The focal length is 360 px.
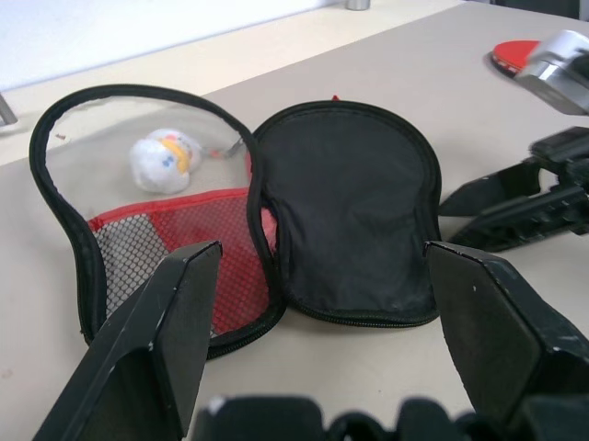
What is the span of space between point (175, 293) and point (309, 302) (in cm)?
16.3

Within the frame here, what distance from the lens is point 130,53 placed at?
57.9 cm

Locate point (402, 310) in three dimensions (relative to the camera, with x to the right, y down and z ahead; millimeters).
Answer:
(68, 55, 226)

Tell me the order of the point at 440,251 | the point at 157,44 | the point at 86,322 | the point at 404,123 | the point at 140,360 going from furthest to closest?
1. the point at 157,44
2. the point at 404,123
3. the point at 86,322
4. the point at 440,251
5. the point at 140,360

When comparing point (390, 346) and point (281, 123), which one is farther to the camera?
point (281, 123)

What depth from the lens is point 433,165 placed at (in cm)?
32.4

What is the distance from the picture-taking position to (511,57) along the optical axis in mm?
493

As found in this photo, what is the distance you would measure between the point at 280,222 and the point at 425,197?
12.4 cm

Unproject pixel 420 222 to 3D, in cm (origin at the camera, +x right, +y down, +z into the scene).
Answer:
(9.6, -0.1, 27.7)

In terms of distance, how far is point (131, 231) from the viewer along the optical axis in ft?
0.827

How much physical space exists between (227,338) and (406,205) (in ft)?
0.566

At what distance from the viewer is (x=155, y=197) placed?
1.046 feet

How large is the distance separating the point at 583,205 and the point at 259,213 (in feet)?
0.627

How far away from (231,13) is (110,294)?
0.615 m

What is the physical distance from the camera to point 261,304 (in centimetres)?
22.5

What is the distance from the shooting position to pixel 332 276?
24.1cm

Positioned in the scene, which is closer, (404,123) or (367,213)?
(367,213)

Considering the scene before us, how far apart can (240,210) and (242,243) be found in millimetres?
29

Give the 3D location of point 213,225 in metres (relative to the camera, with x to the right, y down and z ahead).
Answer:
(-0.059, 0.001, 0.260)

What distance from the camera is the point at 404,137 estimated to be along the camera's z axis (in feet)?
1.167

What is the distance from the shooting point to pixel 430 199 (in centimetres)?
29.4

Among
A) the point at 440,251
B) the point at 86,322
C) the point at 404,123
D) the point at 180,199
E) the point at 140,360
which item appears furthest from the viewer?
the point at 404,123

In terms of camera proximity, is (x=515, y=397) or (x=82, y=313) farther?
(x=82, y=313)
